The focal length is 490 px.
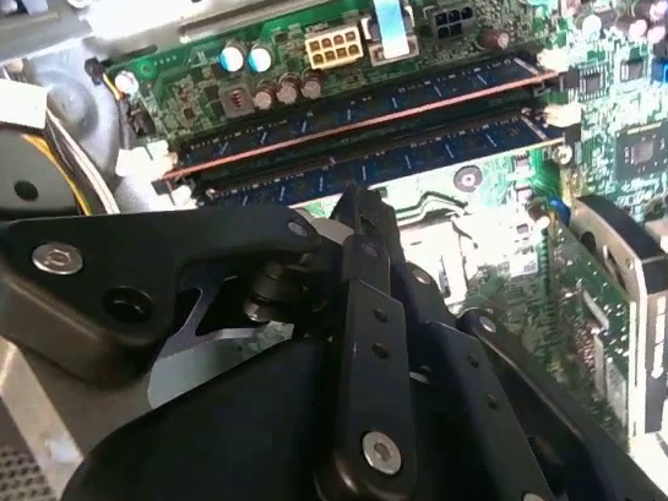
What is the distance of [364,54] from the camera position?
0.170 metres

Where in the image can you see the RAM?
(363,125)

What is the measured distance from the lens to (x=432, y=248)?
21.7 centimetres

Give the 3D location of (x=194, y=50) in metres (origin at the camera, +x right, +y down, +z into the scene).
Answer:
(-0.051, -0.073, 0.176)

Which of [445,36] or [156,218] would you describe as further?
[445,36]

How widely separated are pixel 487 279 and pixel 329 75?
4.85 inches

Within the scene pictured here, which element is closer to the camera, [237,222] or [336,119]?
[237,222]

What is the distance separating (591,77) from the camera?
0.177 m

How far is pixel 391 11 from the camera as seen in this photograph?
150mm

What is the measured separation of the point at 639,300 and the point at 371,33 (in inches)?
4.86

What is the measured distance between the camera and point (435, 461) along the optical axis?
7.3 cm

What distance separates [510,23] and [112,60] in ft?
0.486

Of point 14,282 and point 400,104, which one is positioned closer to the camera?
point 14,282

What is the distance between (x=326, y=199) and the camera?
0.172m

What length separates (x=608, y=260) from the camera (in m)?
0.167

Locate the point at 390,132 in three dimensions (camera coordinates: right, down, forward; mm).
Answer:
(22, -45, 183)

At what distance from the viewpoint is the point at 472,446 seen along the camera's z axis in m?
0.072

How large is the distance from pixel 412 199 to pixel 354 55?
0.068 metres
